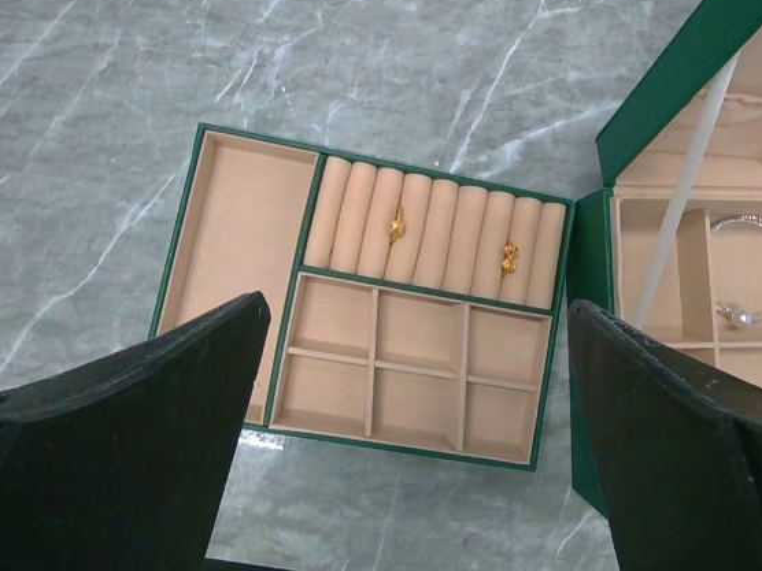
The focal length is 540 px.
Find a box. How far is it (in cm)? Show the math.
Pixel: (409, 345)
Endpoints: (166, 263), (553, 340)
Size in the image = √((553 - 166)² + (340 - 263)²) = 395 px
Physical size ≈ 21.5 cm
Depth = focal length · physical size / size in the image = 540 · 21.5 / 395 = 29.4 cm
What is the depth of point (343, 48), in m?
0.326
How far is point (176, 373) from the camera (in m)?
0.099
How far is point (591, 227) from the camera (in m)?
0.296
